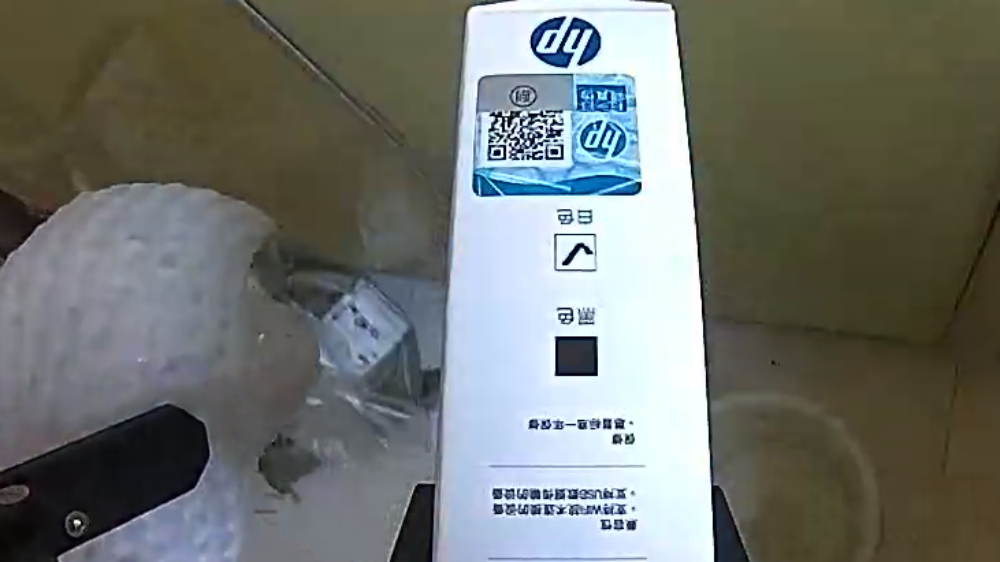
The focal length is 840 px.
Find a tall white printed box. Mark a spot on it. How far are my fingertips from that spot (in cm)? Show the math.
Where the fingertips would meet: pixel (566, 535), depth ≈ 12.9 cm
Tall white printed box: pixel (573, 415), depth ≈ 9.9 cm
Forward = object depth - fingertip depth = 9.9 - 12.9 = -3.0 cm
Right of the fingertips ≈ 0.1 cm
Down from the fingertips ≈ -2.3 cm
Distance = sqrt(forward^2 + right^2 + down^2) = sqrt((-3.0)^2 + 0.1^2 + (-2.3)^2) = 3.8 cm
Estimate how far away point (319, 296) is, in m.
0.812
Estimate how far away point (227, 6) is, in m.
0.331
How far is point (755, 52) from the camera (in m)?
0.286
